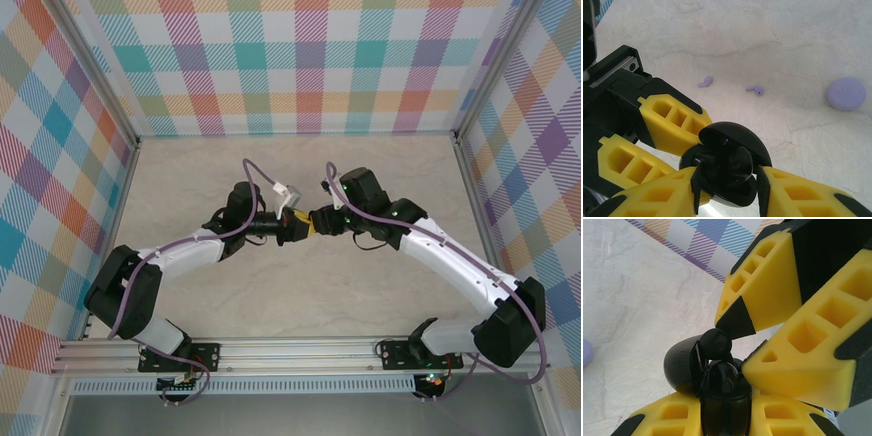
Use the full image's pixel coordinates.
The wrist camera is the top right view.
To line up with the lilac case located at [846, 93], the gripper must shift right.
Depth-wise, along the approach, the lilac case located at [846, 93] lies in front of the fingers by 17.0 centimetres.
